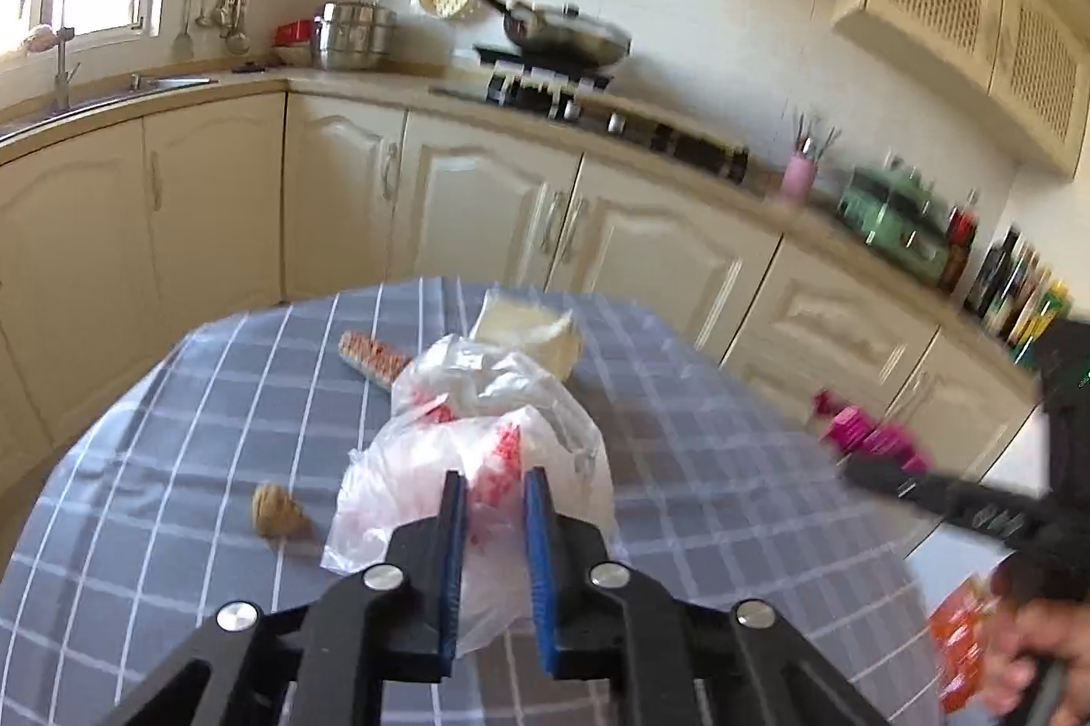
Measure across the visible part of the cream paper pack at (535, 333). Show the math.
True size ~ 7.1 cm
Endpoints: (482, 308), (581, 354)
Apparent size = sqrt((581 - 482)**2 + (354 - 308)**2) = 109 px
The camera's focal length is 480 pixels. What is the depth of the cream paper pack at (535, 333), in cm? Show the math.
Depth = focal length * true size / apparent size = 480 * 7.1 / 109 = 31.3 cm
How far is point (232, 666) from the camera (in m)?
0.050
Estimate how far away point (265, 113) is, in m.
1.013
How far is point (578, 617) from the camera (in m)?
0.069
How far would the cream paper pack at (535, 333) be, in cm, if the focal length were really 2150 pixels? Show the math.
Depth = focal length * true size / apparent size = 2150 * 7.1 / 109 = 140.0 cm
